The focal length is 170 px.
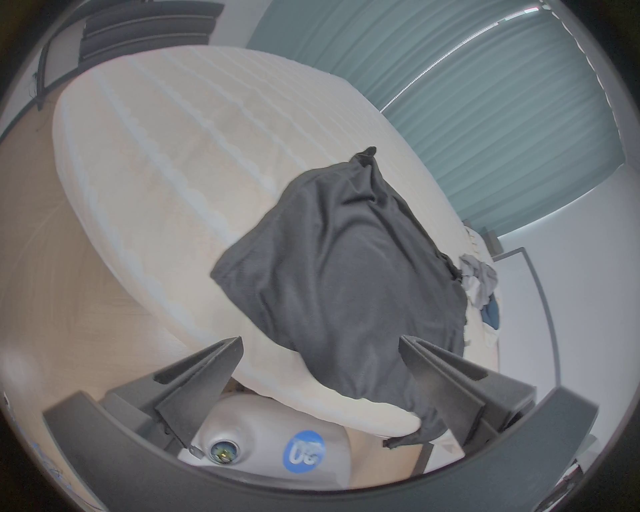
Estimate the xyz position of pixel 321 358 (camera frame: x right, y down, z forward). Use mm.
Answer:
(2, 92, 140)

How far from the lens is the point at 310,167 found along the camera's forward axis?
234 mm

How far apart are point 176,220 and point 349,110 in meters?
0.643

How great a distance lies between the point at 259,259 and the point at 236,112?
0.224 meters

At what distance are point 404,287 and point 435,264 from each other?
18.4 centimetres

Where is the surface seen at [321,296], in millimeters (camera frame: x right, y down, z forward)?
(2, 38, 162)

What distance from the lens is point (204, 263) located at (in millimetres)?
119

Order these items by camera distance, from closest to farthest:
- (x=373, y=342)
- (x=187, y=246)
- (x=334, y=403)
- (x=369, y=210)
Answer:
(x=187, y=246), (x=334, y=403), (x=373, y=342), (x=369, y=210)

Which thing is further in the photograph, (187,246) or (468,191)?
(468,191)

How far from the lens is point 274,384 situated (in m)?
0.121

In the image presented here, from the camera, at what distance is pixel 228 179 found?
0.153 metres

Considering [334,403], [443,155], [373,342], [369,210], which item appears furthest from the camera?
[443,155]

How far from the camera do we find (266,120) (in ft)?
0.715

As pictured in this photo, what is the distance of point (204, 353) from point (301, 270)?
0.104m

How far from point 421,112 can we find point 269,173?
1614mm

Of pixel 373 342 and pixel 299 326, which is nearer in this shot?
pixel 299 326

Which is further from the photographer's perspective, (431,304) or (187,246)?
(431,304)

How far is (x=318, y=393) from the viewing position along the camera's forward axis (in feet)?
0.436

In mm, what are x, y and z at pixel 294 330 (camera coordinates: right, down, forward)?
(-20, 62, 136)

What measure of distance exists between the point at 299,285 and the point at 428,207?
612 mm

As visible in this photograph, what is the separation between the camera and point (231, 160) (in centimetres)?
16.2

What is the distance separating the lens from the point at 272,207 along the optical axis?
173 millimetres

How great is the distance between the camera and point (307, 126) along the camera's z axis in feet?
0.905
